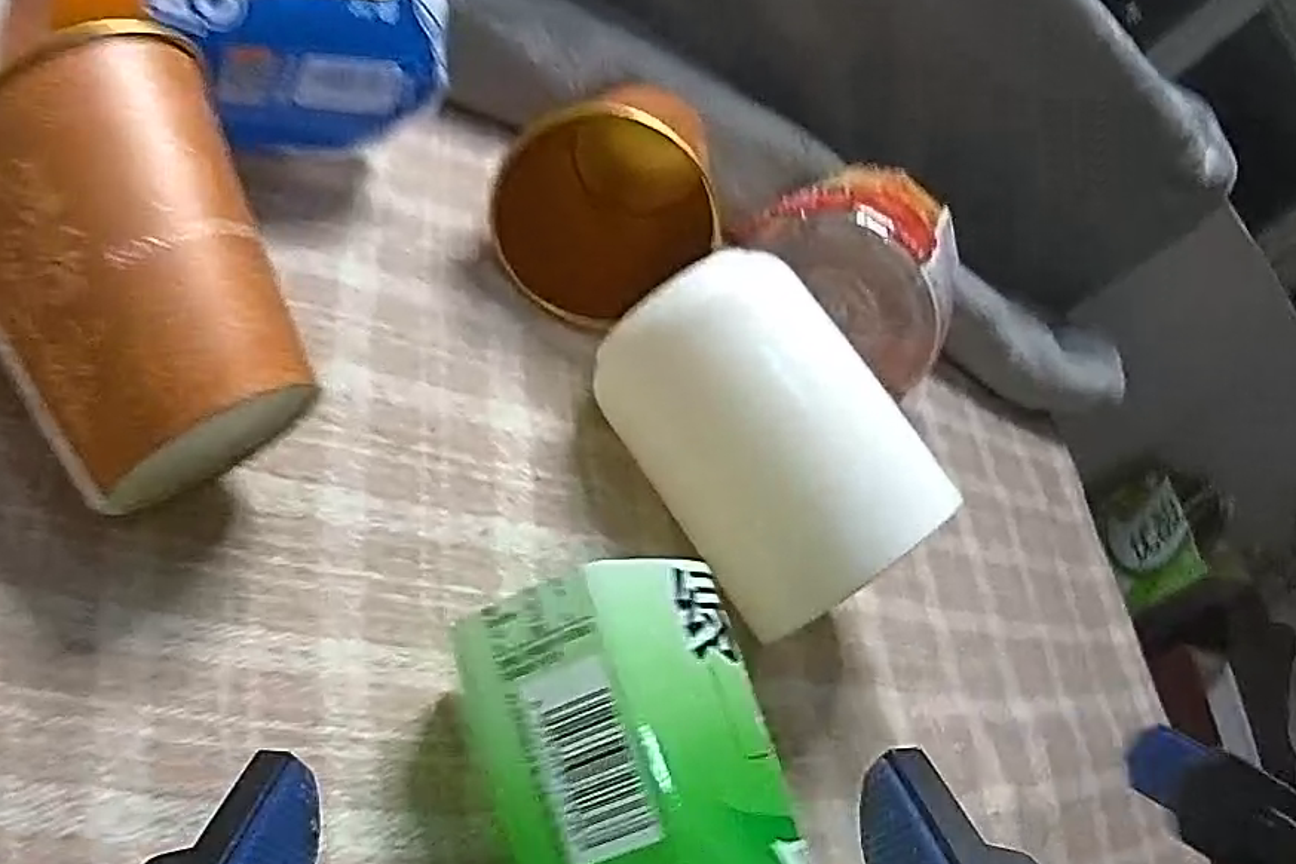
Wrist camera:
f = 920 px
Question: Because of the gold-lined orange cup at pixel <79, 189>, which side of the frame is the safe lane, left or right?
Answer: Right

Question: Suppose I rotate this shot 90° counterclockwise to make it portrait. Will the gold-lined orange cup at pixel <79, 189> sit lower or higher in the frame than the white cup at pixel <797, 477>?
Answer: Lower

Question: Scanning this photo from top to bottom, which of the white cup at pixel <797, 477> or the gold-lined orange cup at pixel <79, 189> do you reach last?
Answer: The white cup

